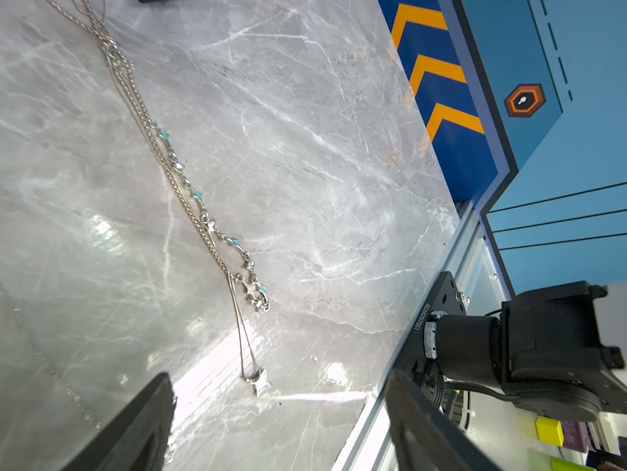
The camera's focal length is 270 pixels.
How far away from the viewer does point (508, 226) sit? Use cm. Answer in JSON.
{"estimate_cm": 53}

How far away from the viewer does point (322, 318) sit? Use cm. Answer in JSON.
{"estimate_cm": 22}

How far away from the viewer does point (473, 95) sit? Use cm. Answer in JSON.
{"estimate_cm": 47}

